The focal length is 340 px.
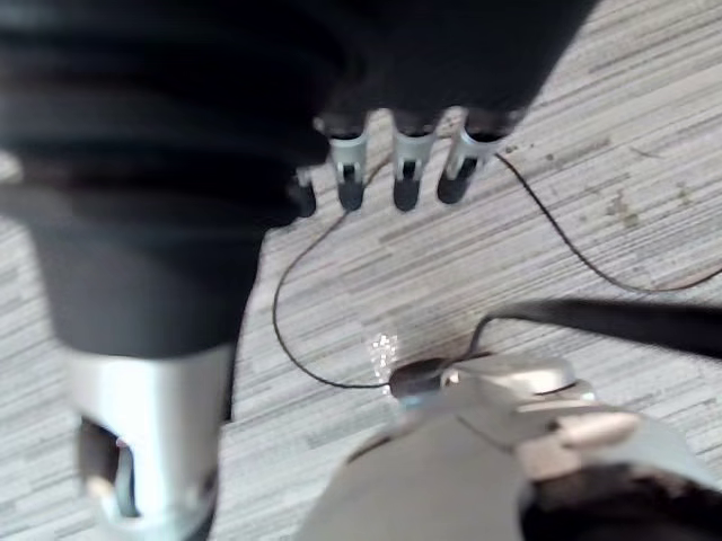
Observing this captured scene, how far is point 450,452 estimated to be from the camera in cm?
18.2

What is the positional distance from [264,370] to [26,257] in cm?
66.1

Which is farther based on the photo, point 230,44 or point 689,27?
point 689,27

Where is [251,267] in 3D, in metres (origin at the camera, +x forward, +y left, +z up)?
(0.098, 0.029, 0.005)

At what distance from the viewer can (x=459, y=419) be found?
0.234m

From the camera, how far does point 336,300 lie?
0.617 m

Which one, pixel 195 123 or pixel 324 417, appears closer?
pixel 195 123

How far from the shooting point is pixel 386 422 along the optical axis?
569 millimetres

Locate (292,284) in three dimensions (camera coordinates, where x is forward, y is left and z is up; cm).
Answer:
(63.9, 11.1, -0.1)

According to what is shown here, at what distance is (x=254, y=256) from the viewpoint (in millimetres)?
96

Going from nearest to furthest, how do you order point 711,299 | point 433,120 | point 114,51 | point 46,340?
point 114,51 → point 433,120 → point 711,299 → point 46,340

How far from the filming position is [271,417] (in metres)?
0.608

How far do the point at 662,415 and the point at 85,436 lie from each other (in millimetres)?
731

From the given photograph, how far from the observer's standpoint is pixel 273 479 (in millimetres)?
589

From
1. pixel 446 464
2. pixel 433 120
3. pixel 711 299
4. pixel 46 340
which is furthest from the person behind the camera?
pixel 46 340

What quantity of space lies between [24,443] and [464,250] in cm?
97.6

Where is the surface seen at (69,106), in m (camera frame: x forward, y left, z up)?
(0.062, 0.052, 0.033)

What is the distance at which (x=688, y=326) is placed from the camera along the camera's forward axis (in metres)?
0.068

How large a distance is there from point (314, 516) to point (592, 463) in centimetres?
13.6

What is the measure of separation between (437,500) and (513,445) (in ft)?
0.210

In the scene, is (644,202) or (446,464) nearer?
(446,464)

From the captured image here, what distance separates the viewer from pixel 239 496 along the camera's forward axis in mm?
596

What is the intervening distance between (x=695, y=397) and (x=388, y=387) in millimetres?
480
